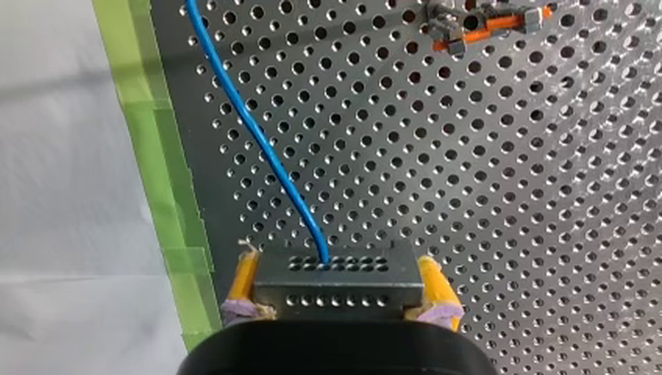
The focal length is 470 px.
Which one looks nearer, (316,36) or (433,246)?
(316,36)

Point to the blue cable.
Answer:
[261,139]

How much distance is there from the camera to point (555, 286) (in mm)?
386

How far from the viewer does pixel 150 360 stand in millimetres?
466

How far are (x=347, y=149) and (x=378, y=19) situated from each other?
0.306 feet

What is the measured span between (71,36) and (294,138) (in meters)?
0.177

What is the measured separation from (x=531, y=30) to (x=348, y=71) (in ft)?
0.584

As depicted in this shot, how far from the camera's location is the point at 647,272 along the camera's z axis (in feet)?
1.235

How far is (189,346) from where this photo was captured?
0.450m

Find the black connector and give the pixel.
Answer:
[339, 285]

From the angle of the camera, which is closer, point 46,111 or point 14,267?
point 46,111

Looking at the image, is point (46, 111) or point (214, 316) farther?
point (214, 316)

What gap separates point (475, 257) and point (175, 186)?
0.822ft

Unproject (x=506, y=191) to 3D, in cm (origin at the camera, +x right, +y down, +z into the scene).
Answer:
(13.1, -0.7, 35.6)

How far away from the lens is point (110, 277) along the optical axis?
43.3cm

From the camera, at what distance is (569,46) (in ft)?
1.025

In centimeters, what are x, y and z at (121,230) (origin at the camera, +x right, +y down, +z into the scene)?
(-18.4, 2.6, 41.0)

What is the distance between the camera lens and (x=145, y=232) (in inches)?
15.96

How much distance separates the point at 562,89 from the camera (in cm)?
32.3
